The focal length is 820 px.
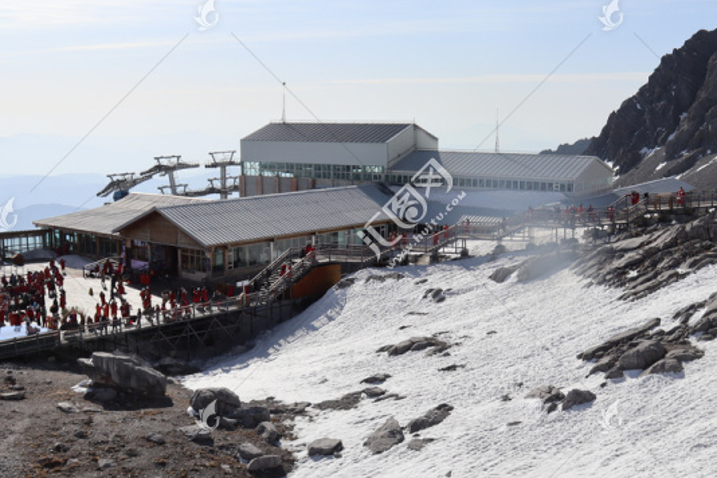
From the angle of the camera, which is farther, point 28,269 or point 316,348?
point 28,269

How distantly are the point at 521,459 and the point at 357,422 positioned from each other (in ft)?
23.6

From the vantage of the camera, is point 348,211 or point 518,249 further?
point 348,211

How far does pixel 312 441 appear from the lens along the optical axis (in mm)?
27789

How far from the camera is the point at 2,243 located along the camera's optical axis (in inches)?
2326

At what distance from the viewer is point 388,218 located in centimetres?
5859

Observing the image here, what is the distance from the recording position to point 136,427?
2647 centimetres

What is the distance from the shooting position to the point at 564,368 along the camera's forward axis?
95.2ft

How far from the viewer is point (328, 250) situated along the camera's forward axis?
50.1 metres

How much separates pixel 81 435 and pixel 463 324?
17834mm

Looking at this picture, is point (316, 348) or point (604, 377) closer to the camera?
point (604, 377)

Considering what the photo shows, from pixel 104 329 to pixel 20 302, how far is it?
6217 mm

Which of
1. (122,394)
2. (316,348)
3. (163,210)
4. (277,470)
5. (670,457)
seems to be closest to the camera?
(670,457)

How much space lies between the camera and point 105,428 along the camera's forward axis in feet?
85.8

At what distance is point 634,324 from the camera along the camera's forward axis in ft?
102

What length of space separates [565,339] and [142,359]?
18.2m

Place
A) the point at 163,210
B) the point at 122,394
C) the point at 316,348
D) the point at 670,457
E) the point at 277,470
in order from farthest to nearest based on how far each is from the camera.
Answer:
1. the point at 163,210
2. the point at 316,348
3. the point at 122,394
4. the point at 277,470
5. the point at 670,457

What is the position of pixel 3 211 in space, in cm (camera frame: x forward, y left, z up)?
(4373, 1840, 146)

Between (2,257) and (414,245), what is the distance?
28439 millimetres

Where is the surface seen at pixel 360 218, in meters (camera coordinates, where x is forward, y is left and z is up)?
(57.12, -0.18, 1.46)

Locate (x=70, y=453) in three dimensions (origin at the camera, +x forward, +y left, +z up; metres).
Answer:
(24.16, 8.20, -6.12)

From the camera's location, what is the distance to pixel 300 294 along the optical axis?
4649 cm

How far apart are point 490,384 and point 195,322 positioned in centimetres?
1766
